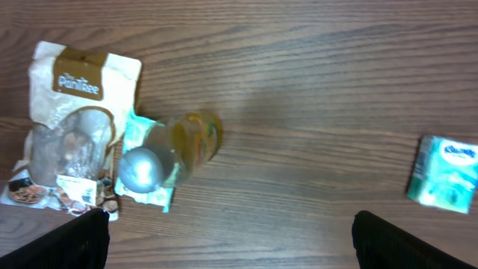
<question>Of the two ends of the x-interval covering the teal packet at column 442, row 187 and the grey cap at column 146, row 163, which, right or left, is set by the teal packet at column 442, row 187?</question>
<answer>right</answer>
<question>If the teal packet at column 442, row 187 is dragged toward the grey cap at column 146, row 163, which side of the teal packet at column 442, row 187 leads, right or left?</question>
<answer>left</answer>
